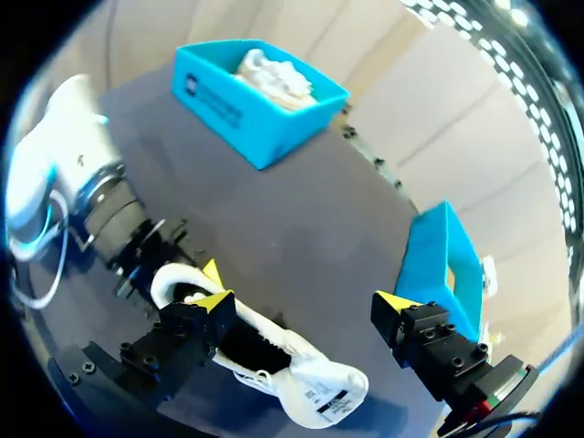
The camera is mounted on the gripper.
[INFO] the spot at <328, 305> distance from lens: 32.5cm
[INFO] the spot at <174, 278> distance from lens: 14.2cm
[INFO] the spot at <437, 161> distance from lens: 160.5cm
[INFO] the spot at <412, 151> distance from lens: 173.5cm
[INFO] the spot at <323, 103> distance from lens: 32.6cm
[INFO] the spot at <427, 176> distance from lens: 177.0cm
